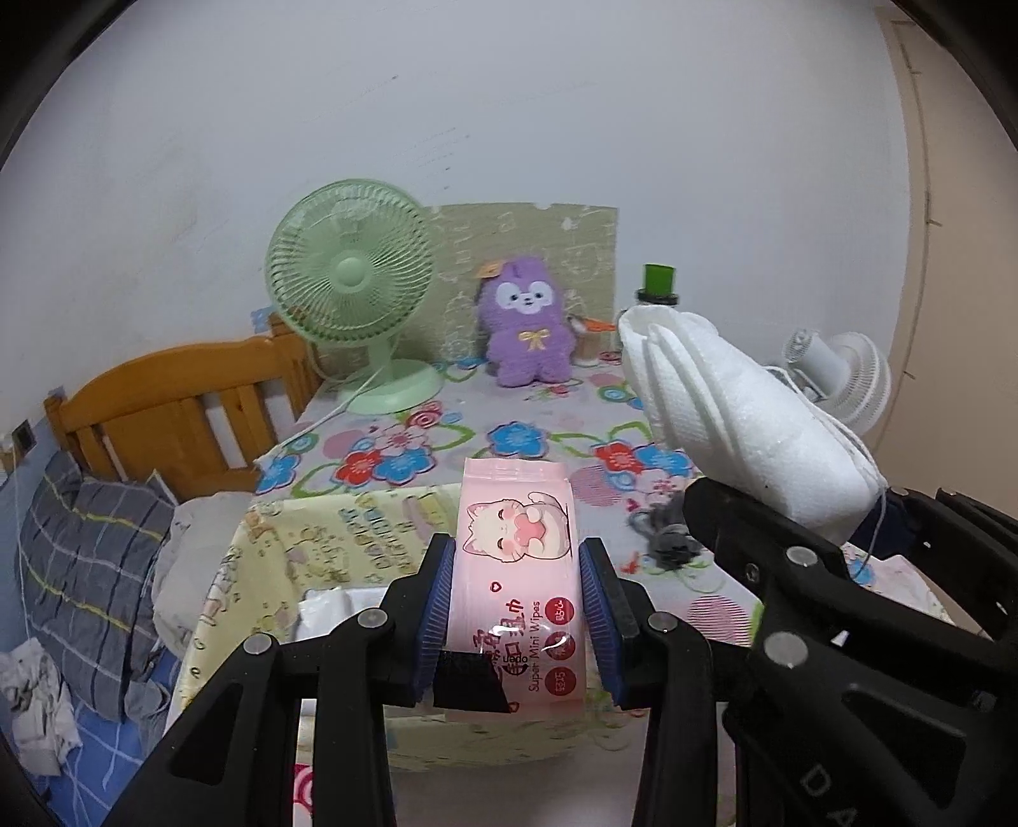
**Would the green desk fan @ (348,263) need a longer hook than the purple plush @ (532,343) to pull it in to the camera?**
no

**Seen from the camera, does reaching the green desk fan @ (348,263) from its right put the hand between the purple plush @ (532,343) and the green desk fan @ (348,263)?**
yes

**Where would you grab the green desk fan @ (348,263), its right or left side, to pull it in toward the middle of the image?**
right

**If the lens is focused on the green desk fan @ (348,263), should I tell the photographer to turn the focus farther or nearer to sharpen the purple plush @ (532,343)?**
farther

